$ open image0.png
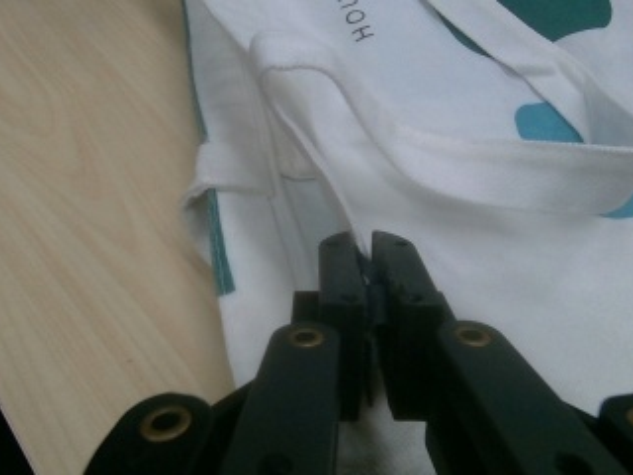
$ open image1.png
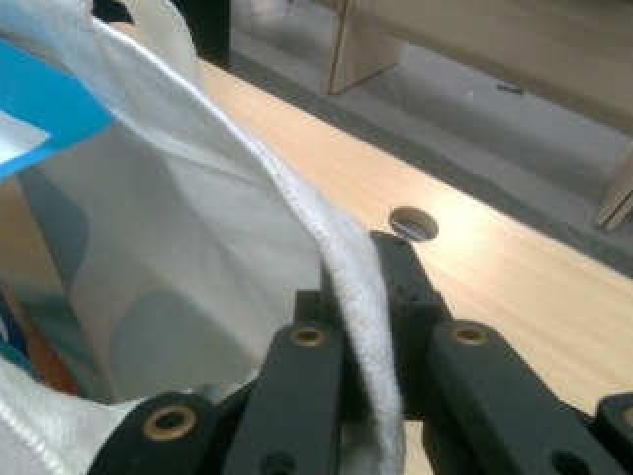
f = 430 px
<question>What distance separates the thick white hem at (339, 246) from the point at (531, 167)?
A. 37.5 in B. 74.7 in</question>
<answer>B</answer>
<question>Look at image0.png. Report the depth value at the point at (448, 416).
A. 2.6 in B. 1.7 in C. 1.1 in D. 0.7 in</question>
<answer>A</answer>
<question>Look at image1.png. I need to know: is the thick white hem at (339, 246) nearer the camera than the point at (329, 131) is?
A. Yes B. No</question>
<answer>A</answer>
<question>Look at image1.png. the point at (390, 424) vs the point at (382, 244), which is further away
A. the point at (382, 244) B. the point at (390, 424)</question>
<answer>A</answer>
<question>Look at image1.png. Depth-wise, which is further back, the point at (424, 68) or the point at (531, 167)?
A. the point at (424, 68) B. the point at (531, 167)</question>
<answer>A</answer>
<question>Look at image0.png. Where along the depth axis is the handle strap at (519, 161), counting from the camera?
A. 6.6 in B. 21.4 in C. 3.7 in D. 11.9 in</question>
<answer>A</answer>
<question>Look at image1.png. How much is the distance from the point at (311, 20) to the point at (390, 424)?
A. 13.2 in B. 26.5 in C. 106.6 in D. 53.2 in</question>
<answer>C</answer>
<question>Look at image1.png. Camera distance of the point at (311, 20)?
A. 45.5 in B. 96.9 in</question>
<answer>B</answer>
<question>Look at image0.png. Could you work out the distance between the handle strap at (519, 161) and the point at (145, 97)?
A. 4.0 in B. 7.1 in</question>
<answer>B</answer>
